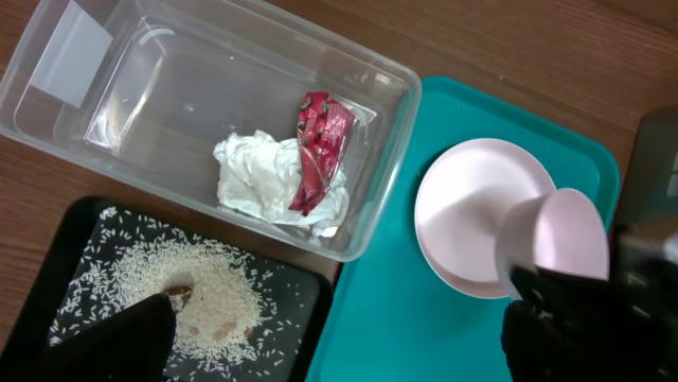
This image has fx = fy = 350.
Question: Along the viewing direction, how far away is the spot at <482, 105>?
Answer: 43 centimeters

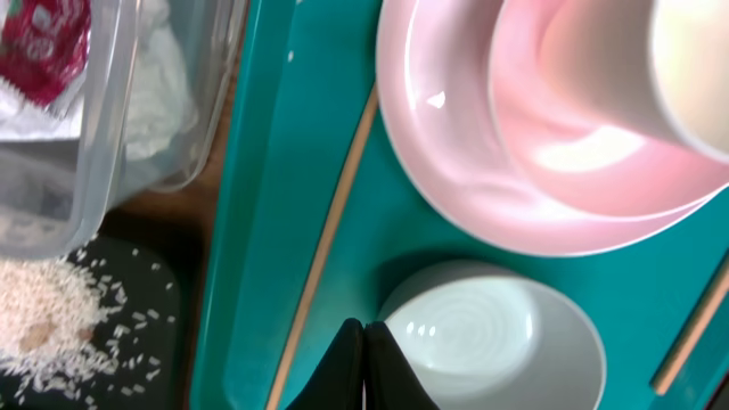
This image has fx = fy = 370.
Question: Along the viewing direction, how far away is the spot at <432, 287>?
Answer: 19 centimeters

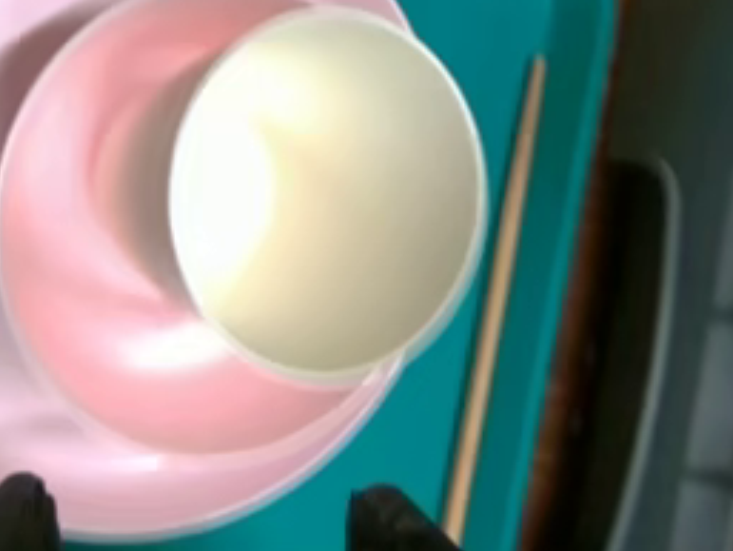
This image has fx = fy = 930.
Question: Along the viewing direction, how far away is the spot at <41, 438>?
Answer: 25 centimeters

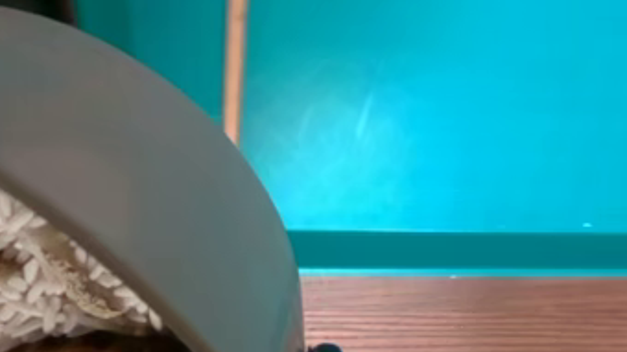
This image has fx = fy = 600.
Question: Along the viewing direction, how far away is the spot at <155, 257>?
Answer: 6 centimeters

